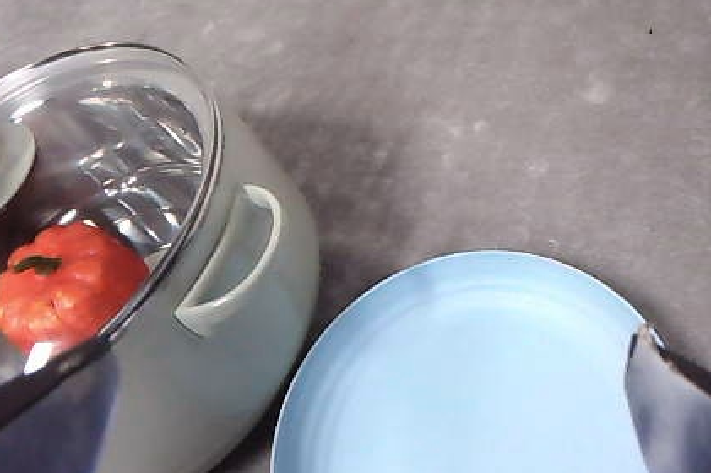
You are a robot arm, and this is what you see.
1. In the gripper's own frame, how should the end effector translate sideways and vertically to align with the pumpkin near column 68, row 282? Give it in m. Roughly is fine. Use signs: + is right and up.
[-0.16, -0.11]
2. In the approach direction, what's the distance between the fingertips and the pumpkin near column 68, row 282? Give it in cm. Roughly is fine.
24
